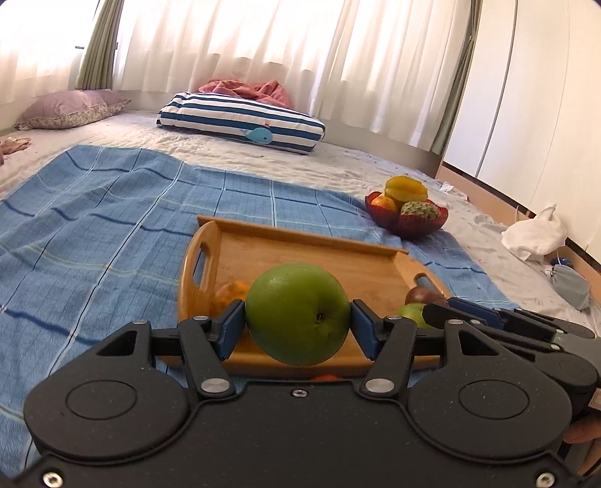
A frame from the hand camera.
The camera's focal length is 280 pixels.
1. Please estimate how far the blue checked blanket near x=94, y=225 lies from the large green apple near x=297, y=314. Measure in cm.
36.3cm
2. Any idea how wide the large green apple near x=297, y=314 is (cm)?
5.1cm
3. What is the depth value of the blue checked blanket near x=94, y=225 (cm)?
32.7cm
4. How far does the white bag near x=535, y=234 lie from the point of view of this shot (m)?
0.759m
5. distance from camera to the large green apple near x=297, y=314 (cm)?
12.5cm
